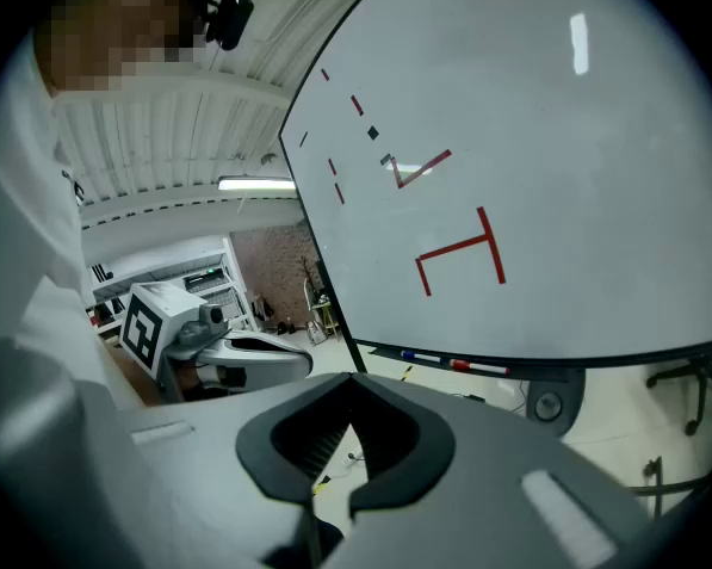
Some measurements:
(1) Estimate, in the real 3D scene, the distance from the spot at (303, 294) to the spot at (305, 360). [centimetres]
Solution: roughly 416.6 centimetres
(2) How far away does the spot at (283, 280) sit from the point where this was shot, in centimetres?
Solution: roughly 463.8 centimetres
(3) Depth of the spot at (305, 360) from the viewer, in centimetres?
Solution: roughly 16.2 centimetres
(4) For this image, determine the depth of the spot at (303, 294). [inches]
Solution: roughly 163.4 inches
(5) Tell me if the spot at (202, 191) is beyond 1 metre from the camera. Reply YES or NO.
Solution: YES
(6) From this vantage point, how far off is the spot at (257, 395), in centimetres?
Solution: roughly 6.5 centimetres
